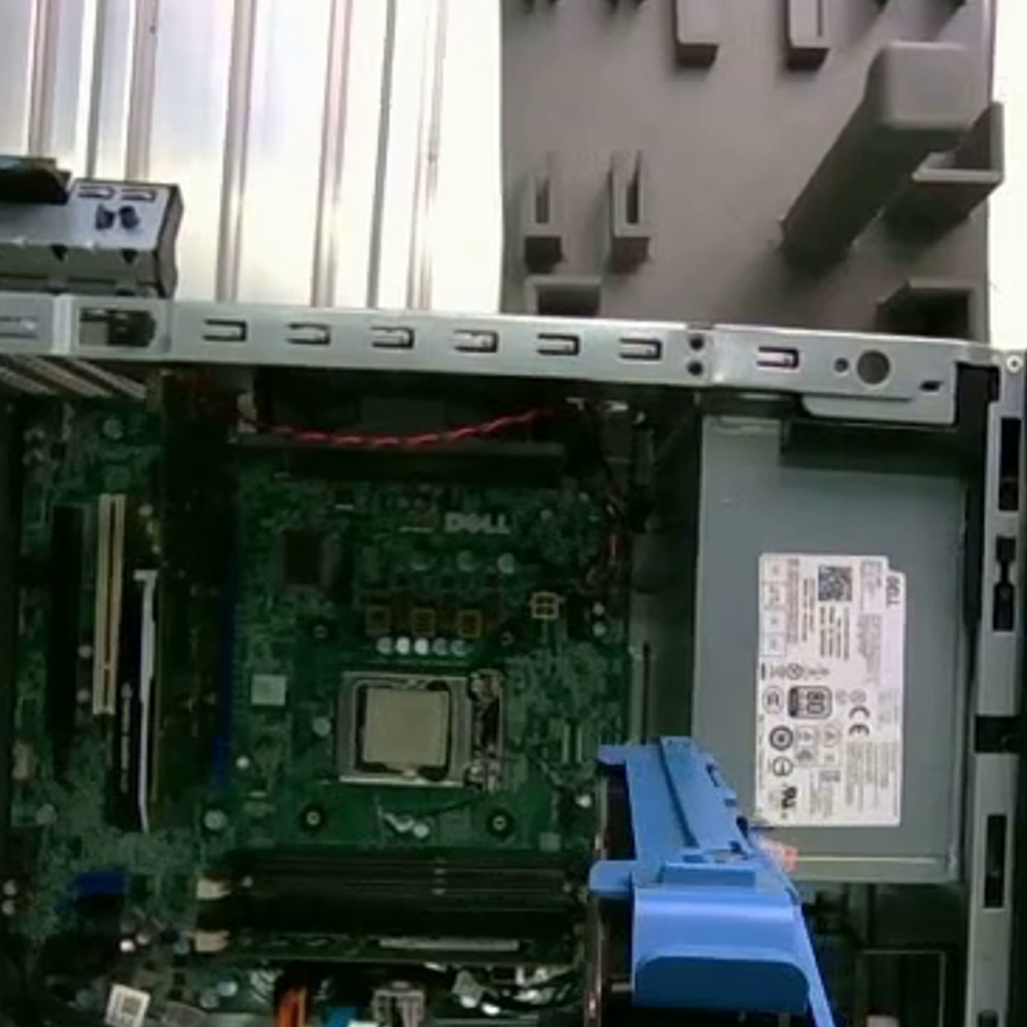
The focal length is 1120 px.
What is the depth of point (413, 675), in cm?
44.6
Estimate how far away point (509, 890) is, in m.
0.45
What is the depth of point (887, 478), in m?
0.32
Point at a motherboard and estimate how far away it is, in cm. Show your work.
Location: (325, 658)
Edges: (17, 674), (629, 695)
Size in pixels = √((629 − 17)² + (695 − 674)²) = 612 px
Physical size ≈ 24.3 cm
Depth = focal length × physical size ÷ size in pixels = 1120 × 24.3 ÷ 612 = 44.5 cm
